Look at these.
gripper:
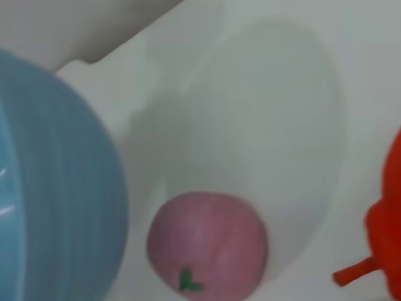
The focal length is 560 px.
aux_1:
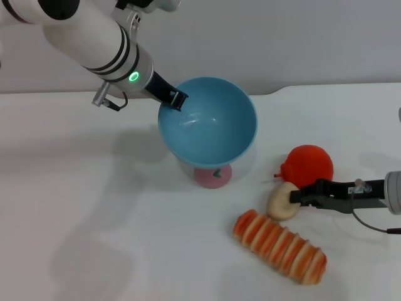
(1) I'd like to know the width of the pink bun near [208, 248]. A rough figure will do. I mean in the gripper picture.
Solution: The pink bun near [208, 248]: about 7 cm.
